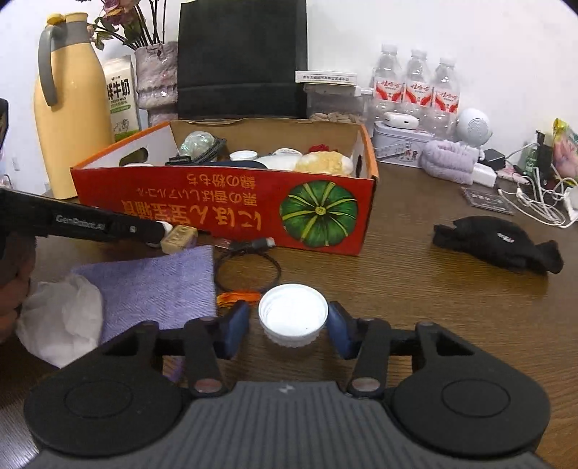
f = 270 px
* **camera depth of the yellow thermos near 68,133:** 271 millimeters
* **the white jar lid near 292,318 distance from lens:** 135 millimeters
* **extra camera distance the surface at 455,40 compared to the surface at 240,177:** 160 millimeters
* **lens-to-black cloth near 495,243 distance:** 192 millimeters
* **closer: the surface at 348,242 or the purple cloth pouch near 155,284:** the purple cloth pouch near 155,284
* **the surface at 319,233 to the surface at 337,184 depth separation:** 28 millimeters
* **the surface at 142,118 depth value:** 514 millimeters
